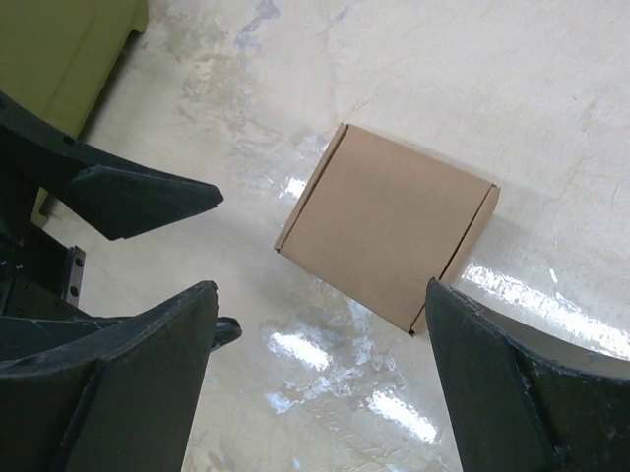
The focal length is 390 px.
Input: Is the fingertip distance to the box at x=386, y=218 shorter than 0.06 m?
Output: No.
